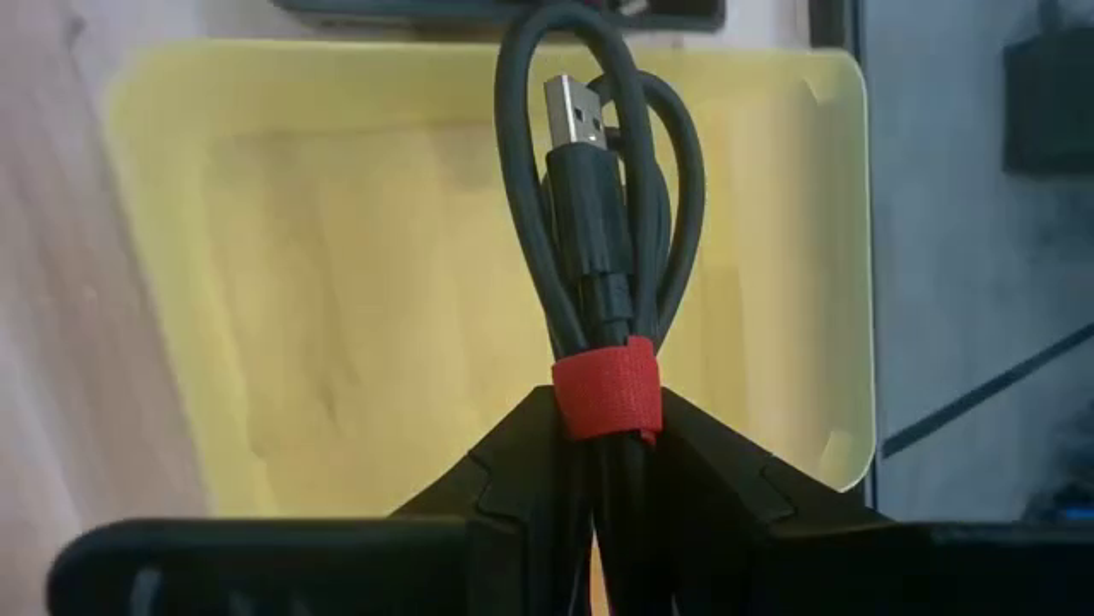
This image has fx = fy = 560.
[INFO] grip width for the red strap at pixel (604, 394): 1.7 cm
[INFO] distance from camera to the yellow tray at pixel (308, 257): 19.2 cm
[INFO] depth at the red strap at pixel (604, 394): 8.7 cm
